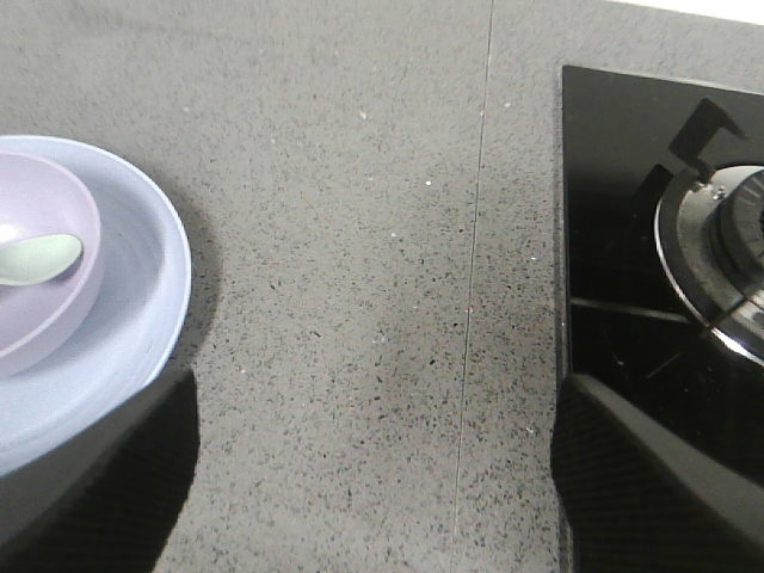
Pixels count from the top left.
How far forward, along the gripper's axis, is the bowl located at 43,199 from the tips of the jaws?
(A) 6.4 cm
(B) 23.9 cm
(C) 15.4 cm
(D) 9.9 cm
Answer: B
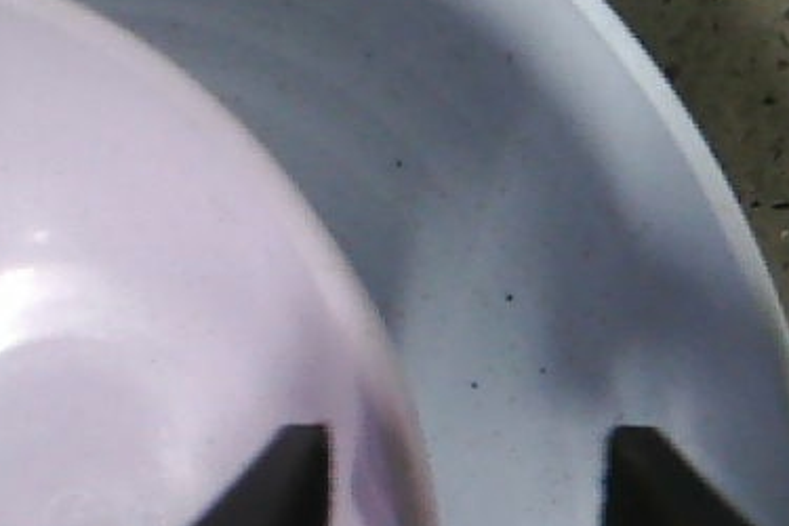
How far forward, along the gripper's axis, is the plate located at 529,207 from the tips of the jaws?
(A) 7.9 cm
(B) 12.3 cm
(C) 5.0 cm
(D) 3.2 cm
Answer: D
